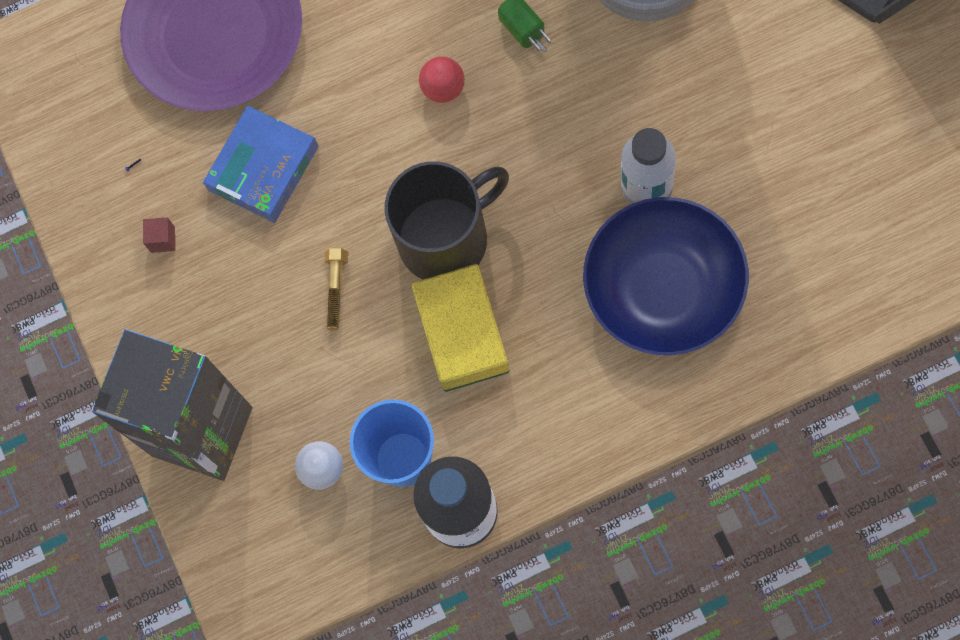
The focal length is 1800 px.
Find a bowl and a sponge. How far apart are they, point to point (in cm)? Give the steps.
Bowl: at (666, 276), depth ≈ 163.6 cm
Sponge: at (460, 328), depth ≈ 160.0 cm
Offset in the image plane ≈ 19.3 cm
Depth offset = 163.6 - 160.0 = 3.6 cm
Total distance = √(offset in the image plane² + depth offset²) = √(19.3² + 3.6²) = 19.6 cm
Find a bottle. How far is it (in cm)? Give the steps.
Location: (455, 502)
Opposite edges: (424, 521), (488, 483)
Size in the image = √((488 - 424)² + (521 - 483)²) = 74 px
Physical size ≈ 6.2 cm
Distance from the camera = focal length · physical size / size in the image = 1800 · 6.2 / 74 = 150.8 cm
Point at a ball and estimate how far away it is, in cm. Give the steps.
Location: (318, 465)
Opposite edges: (302, 448), (335, 481)
Size in the image = √((335 - 302)² + (481 - 448)²) = 47 px
Physical size ≈ 4.1 cm
Distance from the camera = focal length · physical size / size in the image = 1800 · 4.1 / 47 = 157.0 cm
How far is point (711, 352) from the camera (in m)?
1.618
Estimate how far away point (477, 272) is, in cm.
161.3
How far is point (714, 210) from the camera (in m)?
1.653
